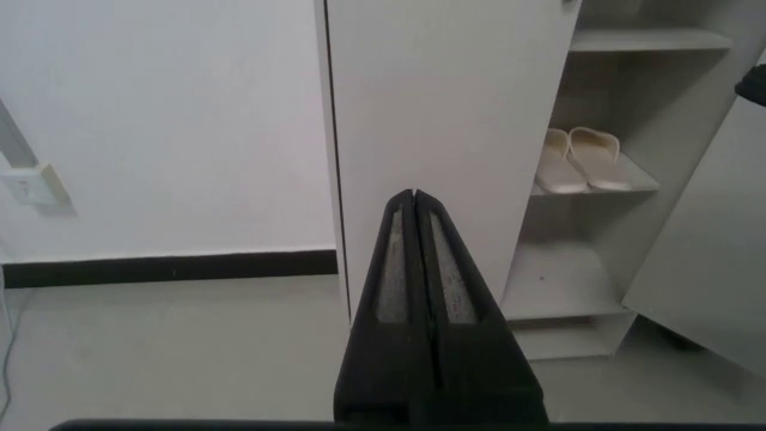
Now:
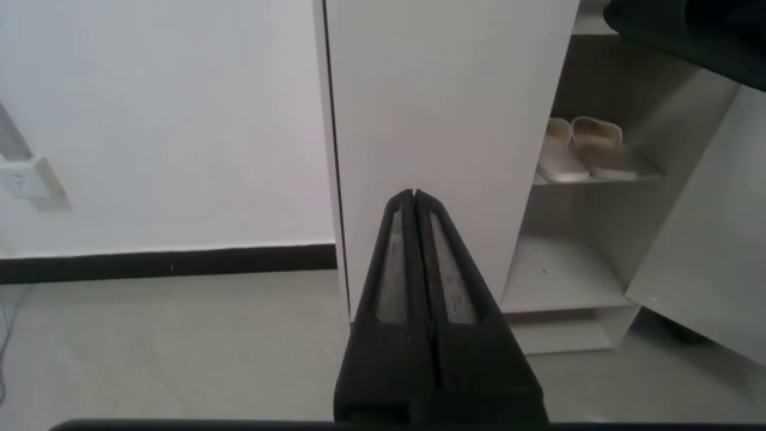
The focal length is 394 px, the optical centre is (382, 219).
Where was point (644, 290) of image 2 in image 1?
[640, 298]
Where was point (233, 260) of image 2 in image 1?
[235, 265]
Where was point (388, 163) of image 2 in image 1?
[388, 175]
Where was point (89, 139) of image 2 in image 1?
[94, 146]
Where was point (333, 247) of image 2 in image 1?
[334, 251]
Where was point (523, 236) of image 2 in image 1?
[522, 243]
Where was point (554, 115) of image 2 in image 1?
[552, 126]
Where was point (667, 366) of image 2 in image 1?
[663, 374]
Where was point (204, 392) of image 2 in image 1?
[205, 396]
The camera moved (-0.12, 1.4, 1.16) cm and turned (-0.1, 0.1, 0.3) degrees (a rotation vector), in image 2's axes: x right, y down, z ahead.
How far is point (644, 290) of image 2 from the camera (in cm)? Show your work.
Match in image 1: (640, 298)
Lens distortion: small
Without the rotation = (640, 298) rotated by (0.1, -0.1, -0.3) degrees = (639, 296)
Shift in y = 296 - 290 = 6 px, too small to triangulate
Estimated depth ~ 73.3 cm
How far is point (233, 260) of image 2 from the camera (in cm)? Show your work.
Match in image 1: (235, 265)
Lens distortion: small
Without the rotation = (235, 265) rotated by (0.1, -0.1, -0.3) degrees = (234, 265)
Shift in y = 265 - 260 = 5 px, too small to triangulate
Estimated depth ~ 100.8 cm
